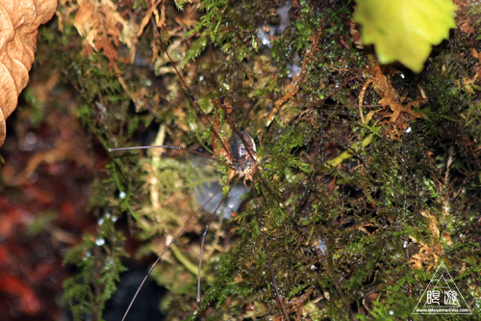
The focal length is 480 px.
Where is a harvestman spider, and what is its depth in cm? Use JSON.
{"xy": [240, 170], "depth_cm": 12.6}
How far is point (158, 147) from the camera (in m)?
0.140
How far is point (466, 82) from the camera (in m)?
0.117
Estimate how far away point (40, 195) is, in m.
0.163
